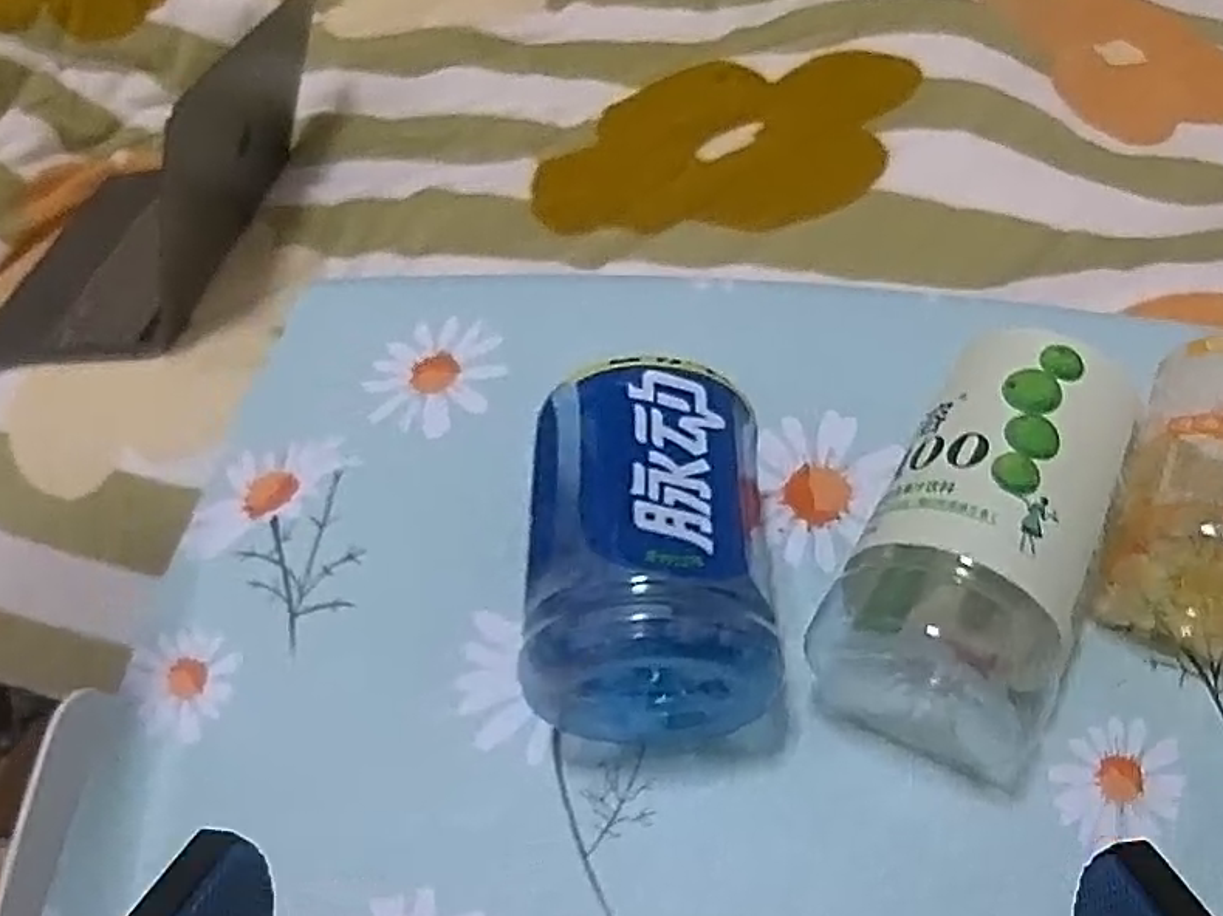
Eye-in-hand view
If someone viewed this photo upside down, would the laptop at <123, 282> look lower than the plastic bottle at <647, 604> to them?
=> Yes.
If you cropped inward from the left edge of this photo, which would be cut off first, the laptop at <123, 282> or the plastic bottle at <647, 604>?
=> The laptop.
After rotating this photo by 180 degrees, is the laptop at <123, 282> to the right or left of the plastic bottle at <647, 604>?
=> Right.
